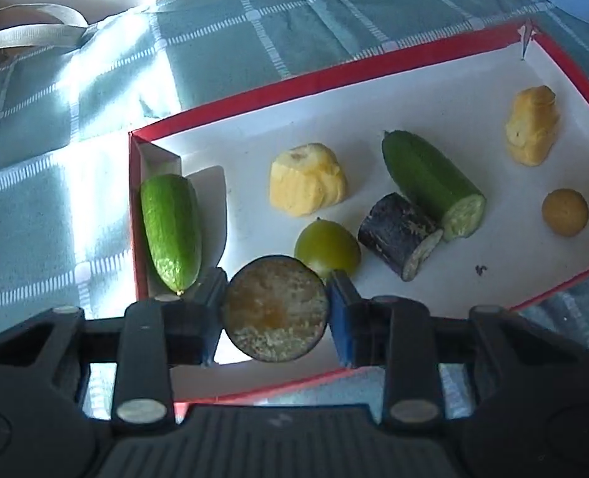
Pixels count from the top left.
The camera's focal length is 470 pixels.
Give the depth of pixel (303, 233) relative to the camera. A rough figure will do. 24 cm
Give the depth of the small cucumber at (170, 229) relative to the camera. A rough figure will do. 25 cm
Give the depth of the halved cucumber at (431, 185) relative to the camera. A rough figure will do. 25 cm
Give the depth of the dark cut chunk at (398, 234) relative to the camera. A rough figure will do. 23 cm
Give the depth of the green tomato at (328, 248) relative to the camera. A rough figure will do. 23 cm
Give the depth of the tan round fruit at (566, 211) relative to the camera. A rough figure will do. 23 cm
